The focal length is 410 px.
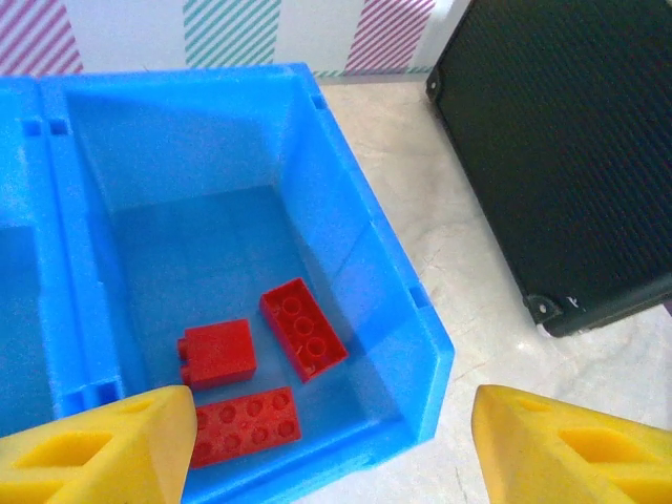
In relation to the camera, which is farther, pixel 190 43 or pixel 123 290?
pixel 190 43

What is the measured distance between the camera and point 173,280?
0.29 m

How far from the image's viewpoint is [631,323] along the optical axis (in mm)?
387

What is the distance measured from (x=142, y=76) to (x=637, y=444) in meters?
0.26

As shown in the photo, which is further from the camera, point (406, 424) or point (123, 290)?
point (123, 290)

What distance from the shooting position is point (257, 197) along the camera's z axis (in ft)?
1.11

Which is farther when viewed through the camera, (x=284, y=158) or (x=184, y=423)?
(x=284, y=158)

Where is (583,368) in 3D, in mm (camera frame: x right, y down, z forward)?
(216, 98, 348)

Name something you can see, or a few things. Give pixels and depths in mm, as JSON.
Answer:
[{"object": "blue tray", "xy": [347, 210], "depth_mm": 247}]

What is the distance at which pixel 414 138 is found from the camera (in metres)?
0.43

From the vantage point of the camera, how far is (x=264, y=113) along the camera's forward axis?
27.2cm

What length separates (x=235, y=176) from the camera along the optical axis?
0.32m

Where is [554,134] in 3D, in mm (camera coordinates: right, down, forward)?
(166, -88, 302)

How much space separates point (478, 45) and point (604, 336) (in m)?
0.28

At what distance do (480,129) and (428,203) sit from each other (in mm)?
80

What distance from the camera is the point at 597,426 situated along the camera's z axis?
0.07 metres

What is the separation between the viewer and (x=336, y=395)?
0.919 ft

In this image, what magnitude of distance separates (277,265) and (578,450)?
0.26 m
